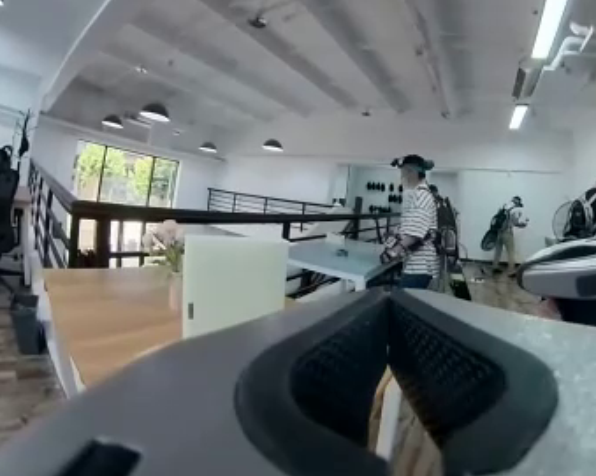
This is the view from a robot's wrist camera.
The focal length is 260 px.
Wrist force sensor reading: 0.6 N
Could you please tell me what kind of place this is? A bright indoor workspace
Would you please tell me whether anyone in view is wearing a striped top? Yes, someone is.
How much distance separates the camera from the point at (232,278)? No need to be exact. Measured from the camera, the point at (232,278) is 2 feet away.
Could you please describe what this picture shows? A bright indoor workspace with desks, black railings and hanging lamps, where a person in a striped top and headgear stands near a table and another person stands further back, with part of a grey and black device in the foreground.
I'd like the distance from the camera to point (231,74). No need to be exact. The camera sees point (231,74) at a depth of 17 feet.
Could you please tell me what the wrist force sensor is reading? 0.6 N
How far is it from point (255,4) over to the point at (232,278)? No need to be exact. From point (255,4) to the point at (232,278) it is 13 feet.
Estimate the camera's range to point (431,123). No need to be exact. In this image, the depth of point (431,123) is roughly 17 feet.
